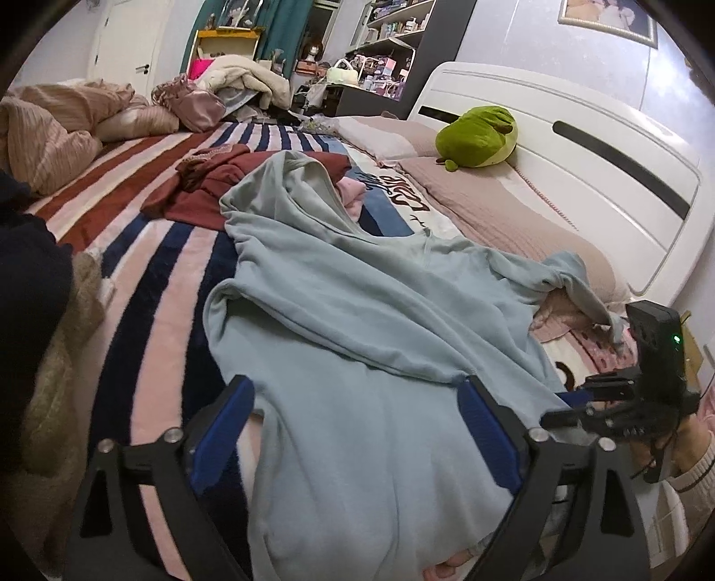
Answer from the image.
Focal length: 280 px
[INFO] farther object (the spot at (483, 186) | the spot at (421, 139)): the spot at (421, 139)
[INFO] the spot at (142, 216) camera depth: 27.2 centimeters
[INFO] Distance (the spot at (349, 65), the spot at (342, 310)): 217.1 centimeters
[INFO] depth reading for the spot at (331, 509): 11.7 centimeters
